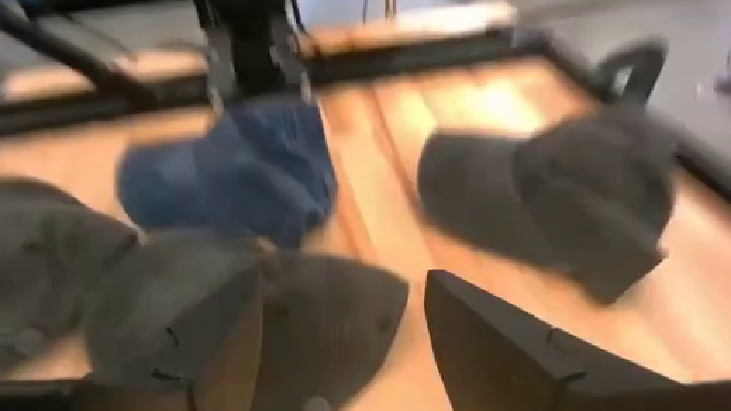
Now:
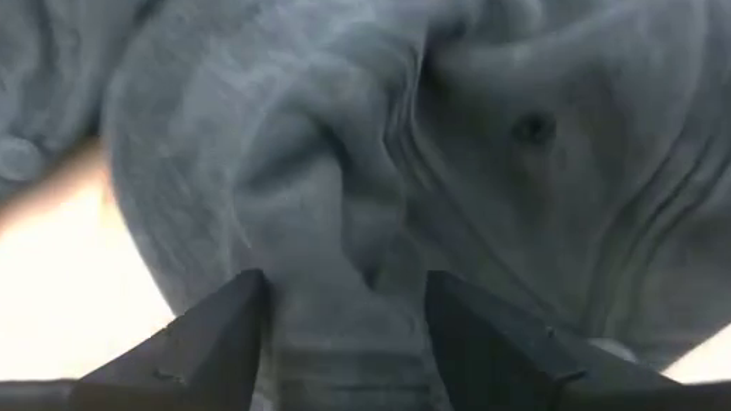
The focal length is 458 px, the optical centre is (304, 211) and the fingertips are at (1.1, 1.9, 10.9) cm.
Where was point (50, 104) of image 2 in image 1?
[54, 311]
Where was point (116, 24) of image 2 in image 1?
[94, 269]
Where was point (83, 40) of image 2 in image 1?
[77, 277]
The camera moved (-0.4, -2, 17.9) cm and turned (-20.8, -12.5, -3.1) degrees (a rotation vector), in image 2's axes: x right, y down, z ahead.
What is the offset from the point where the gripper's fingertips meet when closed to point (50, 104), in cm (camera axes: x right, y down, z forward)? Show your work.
Match in image 1: (54, 311)
Lens distortion: small
With the camera's turn undone = (54, 311) rotated by (20.8, 12.5, 3.1) degrees = (173, 131)
Parallax in x = 173 - 50 = 123 px
Pixels from centre = 173 - 304 = -131 px
Depth = (focal length * move right - pixels from centre * move ahead) / parallax = (458 * (-0.4) - (-131) * 17.9) / 123 = (-183.2 - (-2344.9)) / 123 = 2161.7 / 123 = 17.6 cm
Right of the camera = (x - centre x) * depth / focal length = (50 - 304) * 17.6 / 458 = -9.8 cm
Down from the camera = (y - centre y) * depth / focal length = (104 - 211) * 17.6 / 458 = -4.1 cm
From the fingertips = (right, down, depth) - fingertips = (-9.8, -4.1, 17.6) - (1.1, 1.9, 10.9) = (-10.9, -6.0, 6.7) cm
Is that point where the fingertips would close? no
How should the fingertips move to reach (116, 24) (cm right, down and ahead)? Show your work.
Match in image 1: (94, 269)
Lens distortion: small
With the camera's turn undone = (94, 269) rotated by (20.8, 12.5, 3.1) degrees = (205, 93)
Parallax in x = 205 - 116 = 89 px
Pixels from centre = 205 - 304 = -99 px
Depth = (focal length * move right - pixels from centre * move ahead) / parallax = (458 * (-0.4) - (-99) * 17.9) / 89 = (-183.2 - (-1772.1)) / 89 = 1588.9 / 89 = 17.9 cm
Right of the camera = (x - centre x) * depth / focal length = (116 - 304) * 17.9 / 458 = -7.3 cm
Down from the camera = (y - centre y) * depth / focal length = (24 - 211) * 17.9 / 458 = -7.3 cm
From the fingertips = (right, down, depth) - fingertips = (-7.3, -7.3, 17.9) - (1.1, 1.9, 10.9) = (-8.4, -9.2, 7.0) cm
Is that point where the fingertips would close? no
